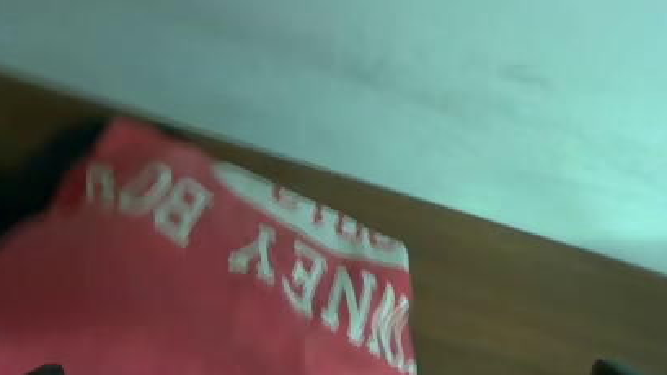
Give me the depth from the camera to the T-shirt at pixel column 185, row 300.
0.265 meters
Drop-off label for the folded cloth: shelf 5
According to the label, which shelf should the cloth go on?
Shelf 5
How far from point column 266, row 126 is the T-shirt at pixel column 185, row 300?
0.267 meters
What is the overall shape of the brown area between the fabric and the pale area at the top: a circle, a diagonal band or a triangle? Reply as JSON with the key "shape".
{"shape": "diagonal band"}
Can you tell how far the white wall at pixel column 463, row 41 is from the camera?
0.411 meters
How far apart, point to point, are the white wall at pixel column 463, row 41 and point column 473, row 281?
0.223 meters
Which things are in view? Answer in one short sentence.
There is a lettered cloth, a brown surface, a pale wall-like area and some dark shapes at the edges.
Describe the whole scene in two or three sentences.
A piece of red fabric with large white lettering lies on a brown, wood-like surface. A pale, greenish-white area fills the upper part of the view, and a dark patch sits at the left edge. The image is somewhat blurry.
